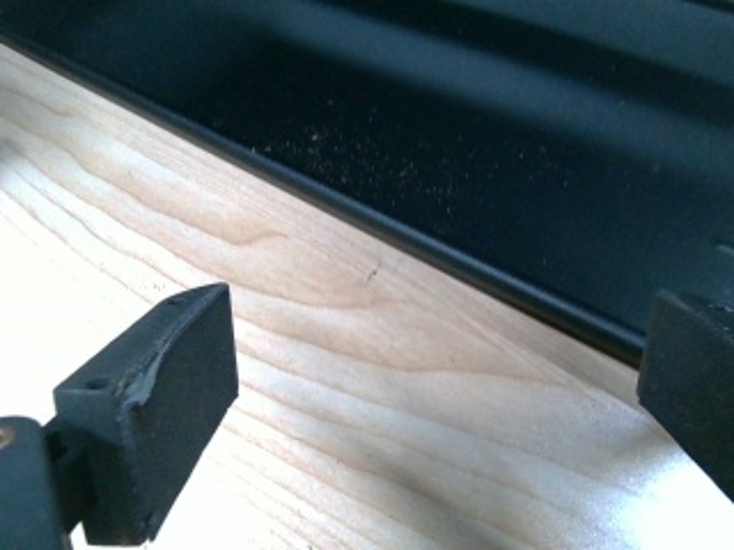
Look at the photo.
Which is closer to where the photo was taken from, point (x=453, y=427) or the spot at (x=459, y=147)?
point (x=453, y=427)
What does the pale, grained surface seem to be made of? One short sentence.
It seems to be made of wood.
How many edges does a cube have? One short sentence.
A cube has 12 edges.
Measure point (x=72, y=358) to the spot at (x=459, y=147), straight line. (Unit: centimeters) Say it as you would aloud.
fourteen centimetres
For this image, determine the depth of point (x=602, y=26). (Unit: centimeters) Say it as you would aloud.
twenty centimetres
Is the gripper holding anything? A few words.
No, it's open and empty
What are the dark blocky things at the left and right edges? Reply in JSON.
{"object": "gripper fingers"}
